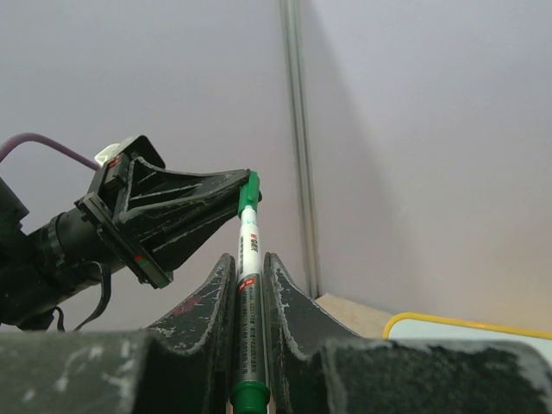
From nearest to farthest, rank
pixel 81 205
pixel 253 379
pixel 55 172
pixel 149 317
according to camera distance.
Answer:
pixel 253 379, pixel 81 205, pixel 55 172, pixel 149 317

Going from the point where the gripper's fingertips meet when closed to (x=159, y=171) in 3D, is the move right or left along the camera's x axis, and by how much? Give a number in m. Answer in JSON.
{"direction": "left", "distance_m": 0.077}

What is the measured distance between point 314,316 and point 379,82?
77.5 centimetres

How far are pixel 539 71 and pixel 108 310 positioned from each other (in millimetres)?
817

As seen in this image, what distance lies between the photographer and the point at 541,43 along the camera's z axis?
1.899ft

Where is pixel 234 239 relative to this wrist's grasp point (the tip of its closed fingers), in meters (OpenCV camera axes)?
(-0.086, 0.051, 0.690)

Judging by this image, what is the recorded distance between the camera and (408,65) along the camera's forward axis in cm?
73.0

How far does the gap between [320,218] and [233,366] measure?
882mm

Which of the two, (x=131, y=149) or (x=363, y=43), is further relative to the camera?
(x=363, y=43)

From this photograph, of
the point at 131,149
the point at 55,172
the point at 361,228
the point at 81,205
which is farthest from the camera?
the point at 361,228

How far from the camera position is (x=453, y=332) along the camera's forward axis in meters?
0.365

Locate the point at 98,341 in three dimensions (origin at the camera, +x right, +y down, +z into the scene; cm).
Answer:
(-1.7, 1.3, 3.4)

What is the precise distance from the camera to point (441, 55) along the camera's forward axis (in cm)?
68.4

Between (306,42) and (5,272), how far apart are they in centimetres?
81.8

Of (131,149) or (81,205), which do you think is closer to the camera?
(81,205)

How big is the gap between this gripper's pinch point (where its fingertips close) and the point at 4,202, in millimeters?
208

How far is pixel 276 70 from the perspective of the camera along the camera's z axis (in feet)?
2.914

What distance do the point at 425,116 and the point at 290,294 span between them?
2.344 feet

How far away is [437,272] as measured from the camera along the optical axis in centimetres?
77.7

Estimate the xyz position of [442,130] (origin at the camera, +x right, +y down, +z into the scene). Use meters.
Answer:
(0.313, -0.144, 0.712)

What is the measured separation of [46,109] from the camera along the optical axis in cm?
56.6

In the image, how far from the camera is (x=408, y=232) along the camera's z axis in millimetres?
807

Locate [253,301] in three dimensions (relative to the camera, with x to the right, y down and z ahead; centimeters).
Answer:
(-0.8, 3.2, 12.5)

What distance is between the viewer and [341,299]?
3.143 feet

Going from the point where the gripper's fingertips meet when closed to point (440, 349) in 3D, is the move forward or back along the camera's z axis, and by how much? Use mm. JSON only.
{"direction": "back", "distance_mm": 113}

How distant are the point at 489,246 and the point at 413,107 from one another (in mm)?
298

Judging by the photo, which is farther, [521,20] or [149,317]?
[149,317]
